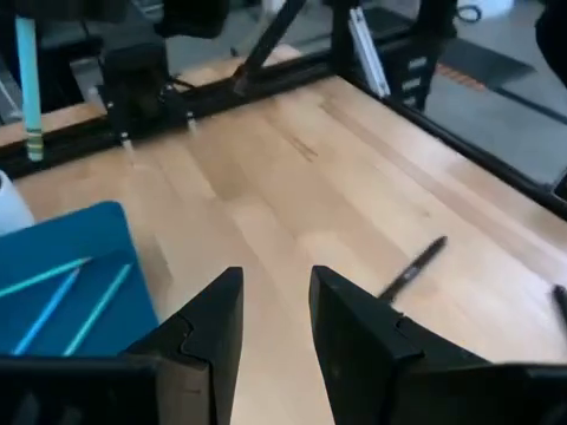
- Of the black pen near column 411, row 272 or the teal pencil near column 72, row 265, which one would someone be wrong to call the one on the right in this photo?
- the teal pencil
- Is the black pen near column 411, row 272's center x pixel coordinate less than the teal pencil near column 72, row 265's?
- no
